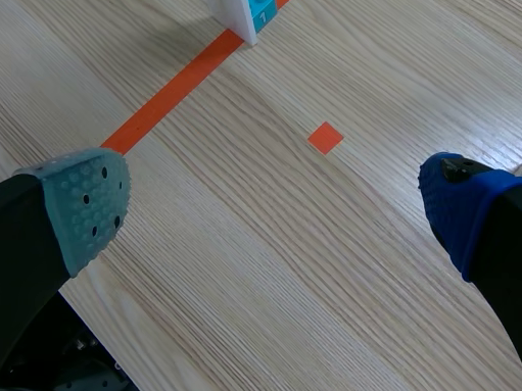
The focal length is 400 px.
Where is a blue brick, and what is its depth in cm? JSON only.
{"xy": [261, 0], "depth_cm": 31.8}
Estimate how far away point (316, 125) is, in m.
0.30
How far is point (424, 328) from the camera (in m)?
0.26
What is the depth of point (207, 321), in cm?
26.7
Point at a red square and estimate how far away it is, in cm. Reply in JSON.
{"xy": [324, 138], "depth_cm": 30.0}
